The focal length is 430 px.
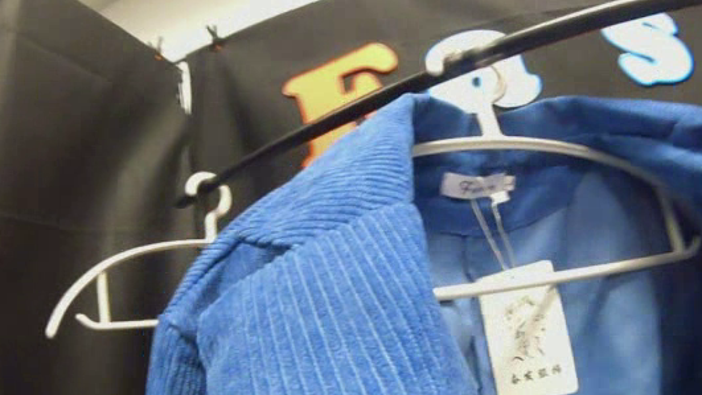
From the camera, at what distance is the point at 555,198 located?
0.851 feet

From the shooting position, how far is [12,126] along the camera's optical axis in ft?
1.759

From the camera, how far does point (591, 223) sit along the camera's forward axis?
0.244m

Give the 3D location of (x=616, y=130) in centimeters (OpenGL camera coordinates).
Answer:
(16.2, 5.2, -22.1)

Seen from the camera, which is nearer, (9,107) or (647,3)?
(647,3)

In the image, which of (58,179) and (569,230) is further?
(58,179)

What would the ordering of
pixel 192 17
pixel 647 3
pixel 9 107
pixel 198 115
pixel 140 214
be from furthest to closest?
pixel 192 17, pixel 198 115, pixel 140 214, pixel 9 107, pixel 647 3

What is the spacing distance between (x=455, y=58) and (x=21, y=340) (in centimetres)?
66.3

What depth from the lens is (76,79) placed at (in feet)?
2.335

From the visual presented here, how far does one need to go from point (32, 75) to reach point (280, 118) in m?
0.555

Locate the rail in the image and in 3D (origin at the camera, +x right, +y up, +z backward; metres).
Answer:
(566,29), at (0.141, 0.132, -0.237)

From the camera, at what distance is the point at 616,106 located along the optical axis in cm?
21.3

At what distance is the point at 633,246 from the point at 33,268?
73.6 cm

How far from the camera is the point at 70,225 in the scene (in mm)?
616

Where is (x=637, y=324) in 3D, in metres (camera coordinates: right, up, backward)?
(0.183, -0.085, -0.212)

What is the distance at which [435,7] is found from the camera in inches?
34.65

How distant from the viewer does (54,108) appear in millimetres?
641

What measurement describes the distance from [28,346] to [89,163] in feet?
1.338
